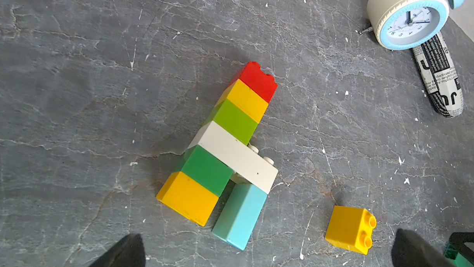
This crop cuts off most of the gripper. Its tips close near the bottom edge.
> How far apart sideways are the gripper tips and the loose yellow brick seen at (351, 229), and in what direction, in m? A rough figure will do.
Looks like 0.07 m right.
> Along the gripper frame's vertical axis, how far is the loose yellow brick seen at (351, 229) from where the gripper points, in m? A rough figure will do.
Move the gripper 0.11 m down.
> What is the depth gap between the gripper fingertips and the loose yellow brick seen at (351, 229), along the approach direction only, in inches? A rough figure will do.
4 in ahead.
